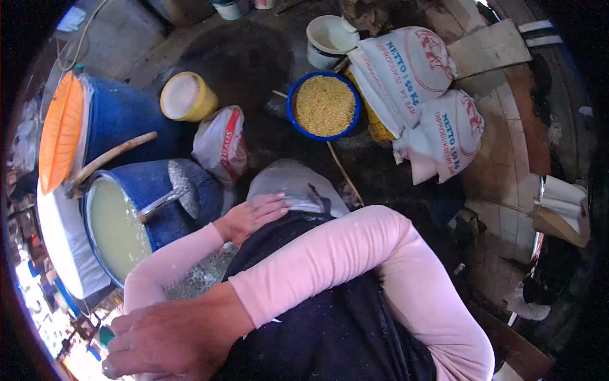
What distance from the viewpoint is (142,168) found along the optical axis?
2.073 feet

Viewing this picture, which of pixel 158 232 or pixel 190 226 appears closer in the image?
pixel 158 232

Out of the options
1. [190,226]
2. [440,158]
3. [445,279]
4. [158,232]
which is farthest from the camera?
[440,158]

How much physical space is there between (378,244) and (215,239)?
347mm

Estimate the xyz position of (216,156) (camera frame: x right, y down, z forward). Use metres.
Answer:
(-0.522, -0.228, 1.049)

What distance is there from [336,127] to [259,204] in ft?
3.006

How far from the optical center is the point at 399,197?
147.8cm

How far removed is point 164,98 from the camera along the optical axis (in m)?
0.817

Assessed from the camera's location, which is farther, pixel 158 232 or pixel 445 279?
pixel 158 232

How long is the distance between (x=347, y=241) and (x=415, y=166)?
3.845 feet

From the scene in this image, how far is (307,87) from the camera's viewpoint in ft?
3.651

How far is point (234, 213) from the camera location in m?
0.419

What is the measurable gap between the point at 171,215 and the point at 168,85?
0.790 m

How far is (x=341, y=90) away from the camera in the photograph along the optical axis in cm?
111.1

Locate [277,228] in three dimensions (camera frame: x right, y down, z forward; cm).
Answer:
(-5.1, 6.1, 35.0)

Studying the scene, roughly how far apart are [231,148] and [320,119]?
562 mm

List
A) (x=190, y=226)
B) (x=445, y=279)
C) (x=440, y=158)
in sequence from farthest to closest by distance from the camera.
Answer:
(x=440, y=158) > (x=190, y=226) > (x=445, y=279)

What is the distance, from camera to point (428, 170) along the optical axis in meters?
1.059

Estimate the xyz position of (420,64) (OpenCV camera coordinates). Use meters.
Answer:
(0.545, -0.617, 0.647)

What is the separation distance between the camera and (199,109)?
0.952 metres

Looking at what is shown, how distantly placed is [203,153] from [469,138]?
151.2 centimetres

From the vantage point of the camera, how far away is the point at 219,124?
1040 millimetres
